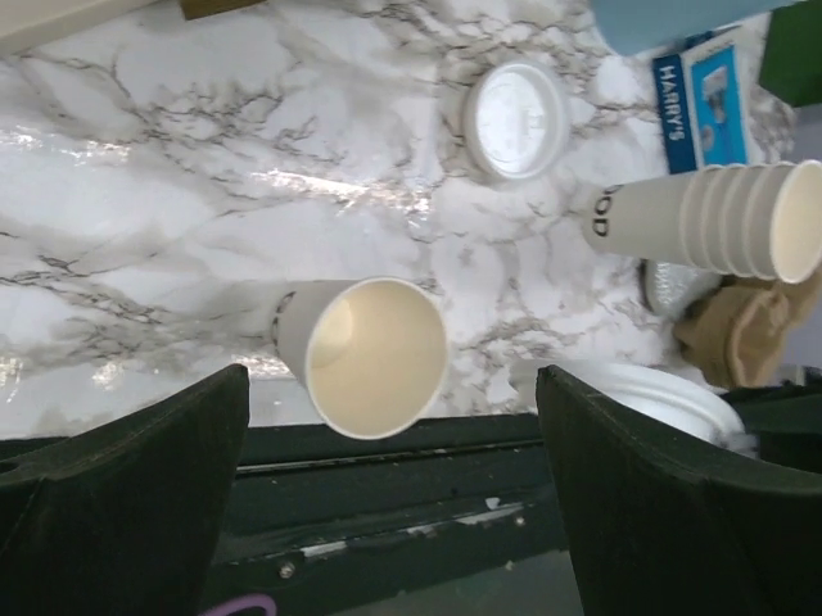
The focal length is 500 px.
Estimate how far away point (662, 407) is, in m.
0.180
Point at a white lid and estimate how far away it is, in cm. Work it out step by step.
Pixel: (518, 118)
Edges: (516, 60), (516, 179)
Apparent span = 179 - 60 = 119 px
Physical span ≈ 8.9 cm
Distance = focal length * physical span / apparent span = 500 * 8.9 / 119 = 37.4 cm
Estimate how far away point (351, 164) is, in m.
0.361
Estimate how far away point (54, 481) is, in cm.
6.9
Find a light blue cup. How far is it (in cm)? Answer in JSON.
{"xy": [635, 26], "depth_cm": 44.6}
